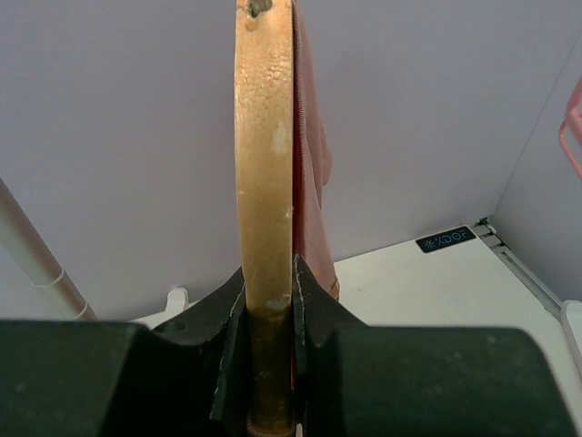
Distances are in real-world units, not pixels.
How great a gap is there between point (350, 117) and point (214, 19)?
202 mm

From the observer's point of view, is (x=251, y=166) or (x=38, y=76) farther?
(x=38, y=76)

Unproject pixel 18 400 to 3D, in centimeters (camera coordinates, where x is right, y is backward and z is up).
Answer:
(-2.3, -3.0, -1.5)

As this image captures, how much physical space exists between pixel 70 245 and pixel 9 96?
198 mm

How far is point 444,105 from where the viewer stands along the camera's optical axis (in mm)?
488

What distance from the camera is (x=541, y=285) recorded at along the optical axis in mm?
593

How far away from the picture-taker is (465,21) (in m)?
0.41

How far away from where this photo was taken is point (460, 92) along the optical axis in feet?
1.57

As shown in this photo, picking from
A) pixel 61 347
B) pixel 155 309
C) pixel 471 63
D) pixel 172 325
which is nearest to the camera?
pixel 61 347

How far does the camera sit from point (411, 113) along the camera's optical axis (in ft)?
1.58

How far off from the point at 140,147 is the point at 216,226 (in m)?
0.16

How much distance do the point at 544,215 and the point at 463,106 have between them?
0.826ft

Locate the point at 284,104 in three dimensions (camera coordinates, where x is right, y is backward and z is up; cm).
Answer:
(-0.2, -8.2, 2.8)

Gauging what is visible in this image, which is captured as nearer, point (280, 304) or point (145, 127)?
point (280, 304)

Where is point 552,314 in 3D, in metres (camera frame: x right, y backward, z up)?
(0.398, -0.536, -0.138)

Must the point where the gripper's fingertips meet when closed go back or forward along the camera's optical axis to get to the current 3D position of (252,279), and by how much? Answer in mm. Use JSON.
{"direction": "back", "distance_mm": 58}

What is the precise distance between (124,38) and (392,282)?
50.1 centimetres

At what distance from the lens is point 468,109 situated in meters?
0.51

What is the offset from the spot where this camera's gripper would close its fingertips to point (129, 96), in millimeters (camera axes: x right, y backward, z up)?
(-161, -216, 148)

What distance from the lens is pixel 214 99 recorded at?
395mm

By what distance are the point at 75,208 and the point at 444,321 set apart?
21.04 inches

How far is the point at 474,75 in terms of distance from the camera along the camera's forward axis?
468 mm

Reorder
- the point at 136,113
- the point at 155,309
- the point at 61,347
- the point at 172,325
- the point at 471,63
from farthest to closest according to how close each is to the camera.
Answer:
the point at 155,309 → the point at 471,63 → the point at 136,113 → the point at 172,325 → the point at 61,347

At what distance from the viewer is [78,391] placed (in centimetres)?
3.0

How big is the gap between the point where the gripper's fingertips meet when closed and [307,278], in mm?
35

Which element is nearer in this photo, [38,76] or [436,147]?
[38,76]

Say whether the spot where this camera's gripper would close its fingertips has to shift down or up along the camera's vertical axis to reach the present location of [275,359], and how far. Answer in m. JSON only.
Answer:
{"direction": "down", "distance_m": 0.020}
